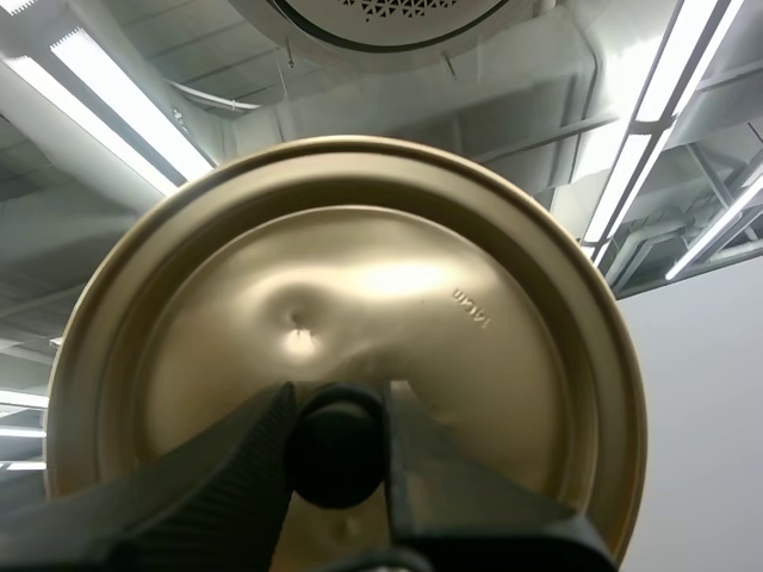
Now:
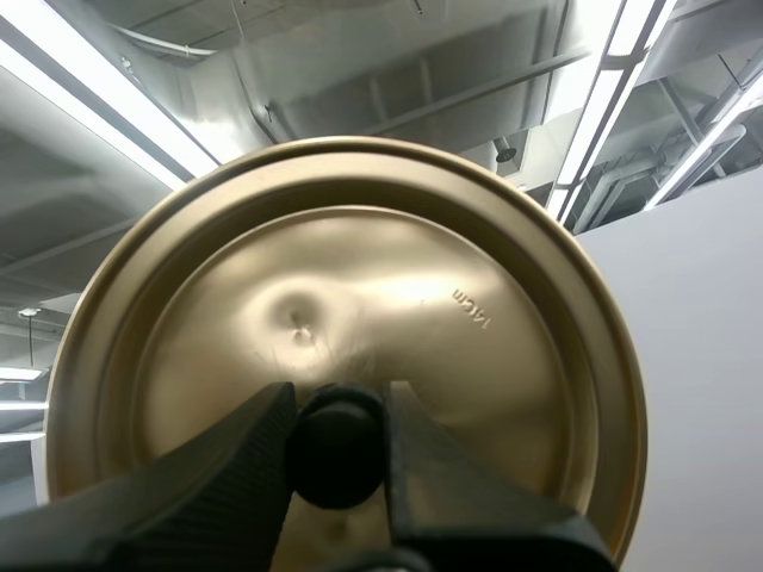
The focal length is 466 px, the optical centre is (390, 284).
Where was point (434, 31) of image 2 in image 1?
[467, 94]
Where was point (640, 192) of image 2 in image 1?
[669, 252]
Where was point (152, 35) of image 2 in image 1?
[202, 89]
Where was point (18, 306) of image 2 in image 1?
[51, 335]
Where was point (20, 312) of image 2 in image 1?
[52, 341]
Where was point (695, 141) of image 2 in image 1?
[725, 204]
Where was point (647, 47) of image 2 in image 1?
[676, 114]
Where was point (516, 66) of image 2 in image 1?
[545, 128]
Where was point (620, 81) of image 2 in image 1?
[648, 144]
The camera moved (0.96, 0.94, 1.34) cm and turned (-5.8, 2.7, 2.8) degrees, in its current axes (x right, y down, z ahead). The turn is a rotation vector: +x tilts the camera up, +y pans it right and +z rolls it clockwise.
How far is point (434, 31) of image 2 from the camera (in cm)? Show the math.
Same point in image 1: (467, 94)
Lens distortion: small
Without the rotation = (467, 94) rotated by (5.8, -2.7, -2.8) degrees = (437, 35)
Disparity in y = 35 - 31 = 4 px, too small to triangulate
Depth ≈ 184.8 cm
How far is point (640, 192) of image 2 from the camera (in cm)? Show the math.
Same point in image 1: (669, 252)
Lens distortion: small
Without the rotation = (669, 252) rotated by (5.8, -2.7, -2.8) degrees = (640, 193)
Disparity in y = 193 - 192 = 1 px, too small to triangulate
Depth ≈ 501.4 cm
